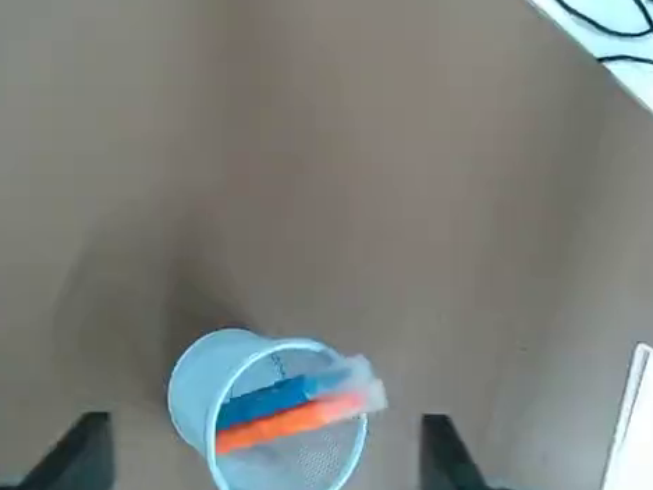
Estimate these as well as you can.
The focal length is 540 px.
**teleop check: sideways distance from claw to the blue cup at pixel (300, 475)?**
right 6 millimetres

**If I'm looking through this camera, how far away is the blue cup at pixel (300, 475)?
a: 310 millimetres
b: 505 millimetres**
a

**Using the camera on my hand, how far up or down is the blue cup at pixel (300, 475) from where I point?
a: up 99 millimetres
b: down 99 millimetres**
b

